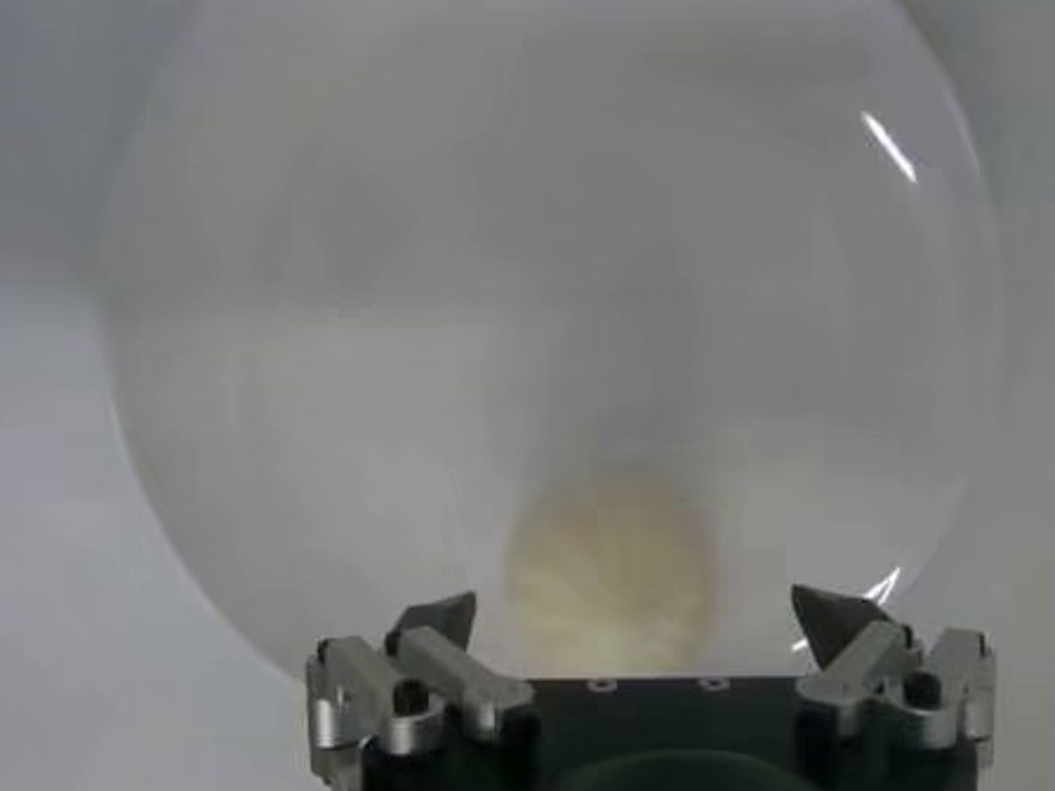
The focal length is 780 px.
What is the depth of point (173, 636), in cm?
28.0
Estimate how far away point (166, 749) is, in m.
0.29
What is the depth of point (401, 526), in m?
0.29
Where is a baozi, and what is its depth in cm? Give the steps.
Pixel: (608, 570)
Opposite edges: (507, 575), (712, 575)
Span in pixels = 712 − 507 = 205 px
True span ≈ 8.1 cm
Distance = focal length × true span / span in pixels = 780 × 8.1 / 205 = 30.8 cm
